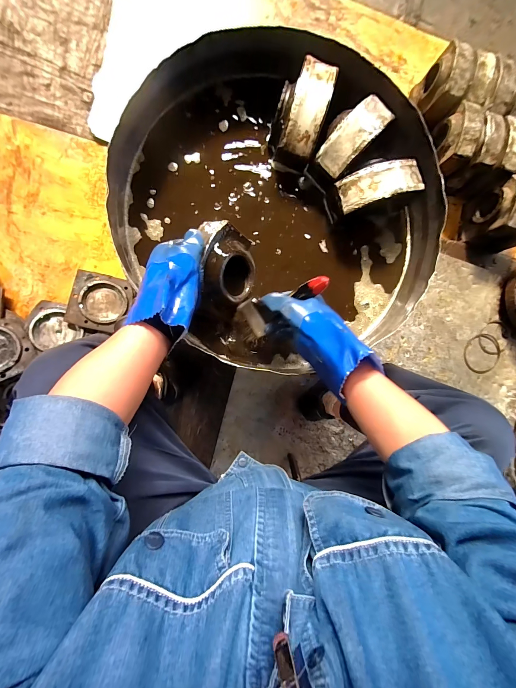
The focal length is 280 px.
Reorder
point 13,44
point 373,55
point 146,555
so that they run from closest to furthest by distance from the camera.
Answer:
point 146,555 → point 13,44 → point 373,55

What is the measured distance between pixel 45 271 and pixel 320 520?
93.4cm

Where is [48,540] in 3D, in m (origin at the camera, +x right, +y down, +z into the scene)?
(-0.143, 0.134, 0.191)

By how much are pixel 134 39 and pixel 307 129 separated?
0.791 meters

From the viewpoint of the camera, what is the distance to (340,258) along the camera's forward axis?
22.15 inches

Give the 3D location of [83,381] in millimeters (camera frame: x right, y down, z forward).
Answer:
(-184, 39, 294)

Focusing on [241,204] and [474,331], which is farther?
[474,331]

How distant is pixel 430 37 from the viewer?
96.1 centimetres

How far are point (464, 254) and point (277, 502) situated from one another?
39.17 inches

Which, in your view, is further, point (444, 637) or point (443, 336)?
point (443, 336)

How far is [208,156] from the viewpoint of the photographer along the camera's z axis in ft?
1.720

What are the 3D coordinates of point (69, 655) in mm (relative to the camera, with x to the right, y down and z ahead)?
(-100, 165, 148)

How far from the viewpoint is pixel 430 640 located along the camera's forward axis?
0.537 feet

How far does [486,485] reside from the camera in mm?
266

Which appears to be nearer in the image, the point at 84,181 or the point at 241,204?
the point at 241,204

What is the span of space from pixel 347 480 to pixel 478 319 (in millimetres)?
812

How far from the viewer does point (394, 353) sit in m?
0.892

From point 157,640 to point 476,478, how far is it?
293mm

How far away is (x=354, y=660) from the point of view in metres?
0.158

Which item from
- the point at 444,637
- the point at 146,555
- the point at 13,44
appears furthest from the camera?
the point at 13,44

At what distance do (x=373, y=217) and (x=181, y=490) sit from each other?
61.9 cm

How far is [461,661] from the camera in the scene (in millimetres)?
158

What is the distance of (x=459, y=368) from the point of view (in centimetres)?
92.6
